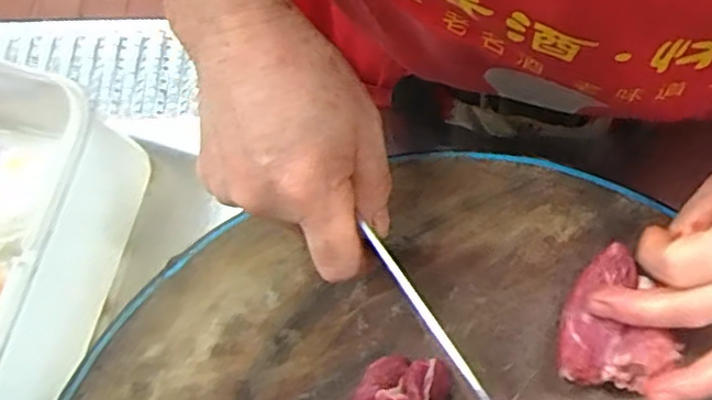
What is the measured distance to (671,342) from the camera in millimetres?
291

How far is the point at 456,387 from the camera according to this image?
1.116 ft

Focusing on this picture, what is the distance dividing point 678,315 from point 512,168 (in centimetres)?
12.2

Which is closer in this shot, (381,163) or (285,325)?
(381,163)

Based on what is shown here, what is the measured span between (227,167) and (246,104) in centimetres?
2.8

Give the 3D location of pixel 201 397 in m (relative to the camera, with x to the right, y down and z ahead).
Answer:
(-0.070, 0.095, 0.369)

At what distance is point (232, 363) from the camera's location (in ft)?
1.208

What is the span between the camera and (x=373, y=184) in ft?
1.003

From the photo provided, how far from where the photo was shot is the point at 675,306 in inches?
10.65

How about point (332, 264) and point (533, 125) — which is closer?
point (332, 264)

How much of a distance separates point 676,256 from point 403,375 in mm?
145

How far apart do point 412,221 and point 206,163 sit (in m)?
0.110

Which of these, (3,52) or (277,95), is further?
(3,52)

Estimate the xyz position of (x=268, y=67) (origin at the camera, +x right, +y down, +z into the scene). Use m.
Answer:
(-0.033, -0.054, 0.283)

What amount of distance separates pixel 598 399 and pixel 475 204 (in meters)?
0.116

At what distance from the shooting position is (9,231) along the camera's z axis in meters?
0.452

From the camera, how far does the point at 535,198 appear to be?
1.151ft

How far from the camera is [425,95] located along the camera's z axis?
46.4 cm

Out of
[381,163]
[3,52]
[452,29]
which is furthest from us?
[3,52]

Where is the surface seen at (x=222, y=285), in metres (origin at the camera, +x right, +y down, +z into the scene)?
(-0.064, 0.042, 0.381)

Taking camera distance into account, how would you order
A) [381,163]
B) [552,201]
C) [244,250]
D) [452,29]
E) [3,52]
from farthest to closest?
[3,52] > [244,250] > [552,201] > [381,163] > [452,29]

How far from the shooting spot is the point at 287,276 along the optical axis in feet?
1.229

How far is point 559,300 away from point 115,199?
0.873ft
